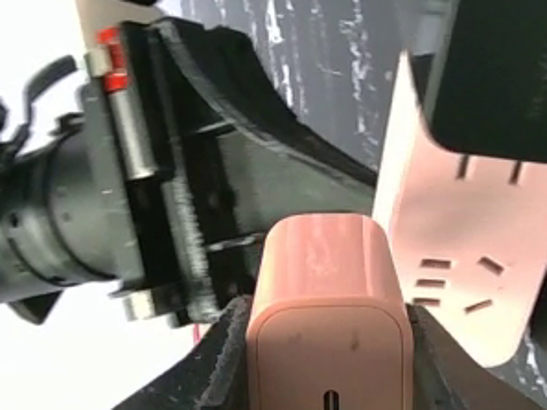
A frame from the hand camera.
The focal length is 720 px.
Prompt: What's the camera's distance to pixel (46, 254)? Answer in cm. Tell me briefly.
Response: Around 27.3 cm.

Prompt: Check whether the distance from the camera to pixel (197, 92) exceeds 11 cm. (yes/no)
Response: yes

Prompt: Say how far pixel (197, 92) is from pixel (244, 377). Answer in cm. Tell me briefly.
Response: Around 14.1 cm, point to point.

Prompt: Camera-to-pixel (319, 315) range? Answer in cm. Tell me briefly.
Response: Somewhere near 11.5 cm.

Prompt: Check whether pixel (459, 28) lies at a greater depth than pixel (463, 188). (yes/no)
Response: no

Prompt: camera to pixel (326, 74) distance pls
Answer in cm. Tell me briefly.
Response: It's 36.9 cm away.

